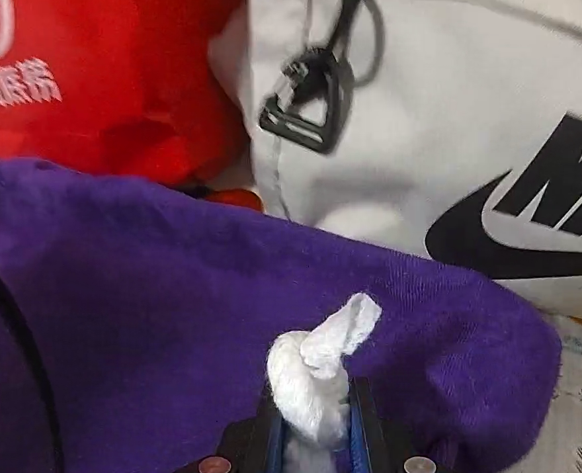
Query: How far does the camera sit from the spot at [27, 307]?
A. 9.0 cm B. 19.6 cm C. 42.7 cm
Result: B. 19.6 cm
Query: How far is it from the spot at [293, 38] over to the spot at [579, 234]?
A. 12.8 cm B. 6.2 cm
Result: A. 12.8 cm
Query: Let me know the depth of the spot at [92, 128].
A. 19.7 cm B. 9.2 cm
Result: A. 19.7 cm
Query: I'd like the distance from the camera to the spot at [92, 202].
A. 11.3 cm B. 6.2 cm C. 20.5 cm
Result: C. 20.5 cm
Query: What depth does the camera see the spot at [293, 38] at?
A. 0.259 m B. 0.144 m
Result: B. 0.144 m
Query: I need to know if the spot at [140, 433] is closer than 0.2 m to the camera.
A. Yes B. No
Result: A. Yes
